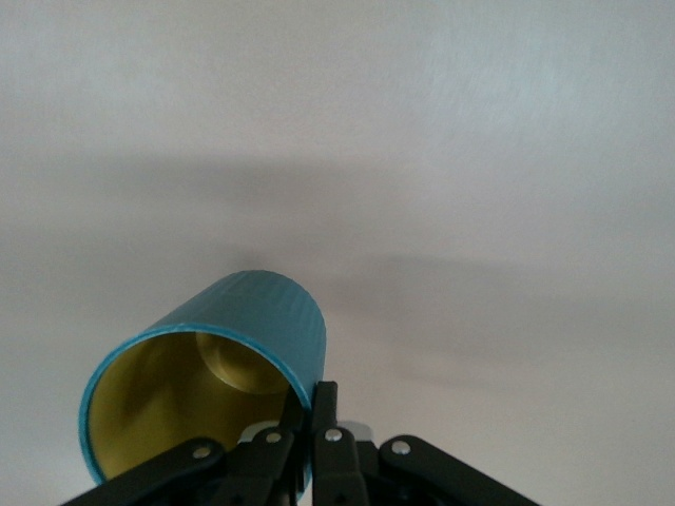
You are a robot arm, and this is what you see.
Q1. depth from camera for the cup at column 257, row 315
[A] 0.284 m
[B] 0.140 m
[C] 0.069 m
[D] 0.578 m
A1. [B] 0.140 m

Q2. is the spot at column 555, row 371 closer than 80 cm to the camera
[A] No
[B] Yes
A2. [B] Yes

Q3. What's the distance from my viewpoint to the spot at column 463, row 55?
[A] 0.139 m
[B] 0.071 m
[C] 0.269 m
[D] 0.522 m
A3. [C] 0.269 m

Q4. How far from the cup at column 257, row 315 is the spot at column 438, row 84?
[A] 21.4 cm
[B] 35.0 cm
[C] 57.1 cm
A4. [A] 21.4 cm

